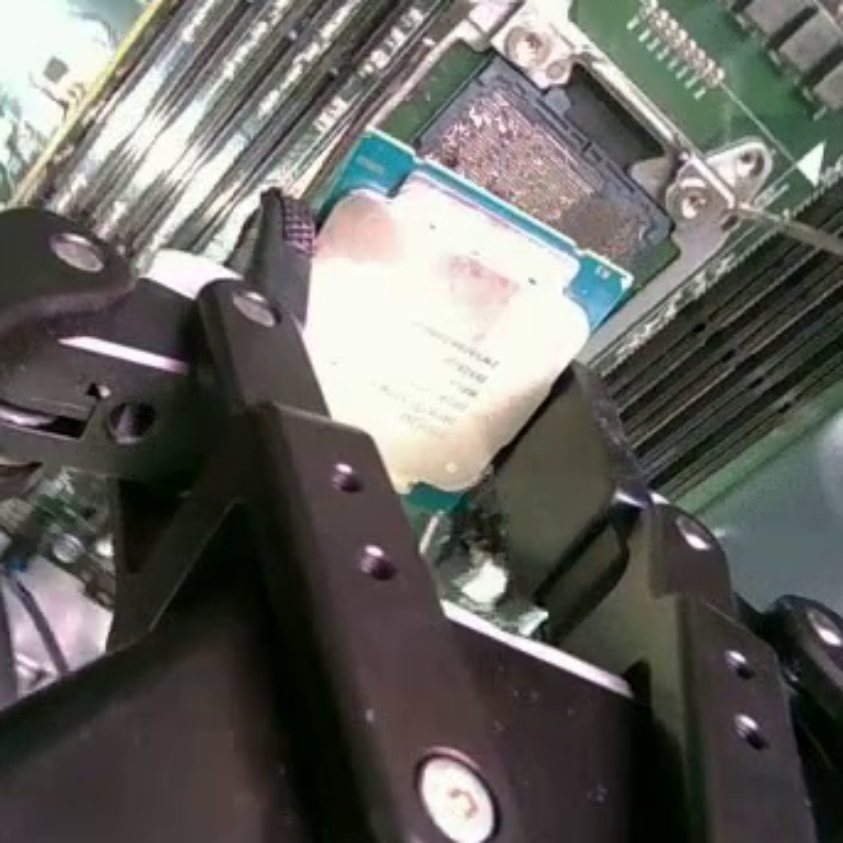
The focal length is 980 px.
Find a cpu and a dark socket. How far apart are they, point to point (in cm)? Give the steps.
Cpu: at (450, 330), depth ≈ 14.8 cm
Dark socket: at (561, 158), depth ≈ 19.5 cm
Difference across the image ≈ 4.7 cm
Depth difference = 19.5 − 14.8 = 4.7 cm
Distance = √(difference across the image² + depth difference²) = √(4.7² + 4.7²) = 6.6 cm
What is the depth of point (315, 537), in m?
0.080
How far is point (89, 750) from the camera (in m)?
0.062
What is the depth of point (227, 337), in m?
0.107
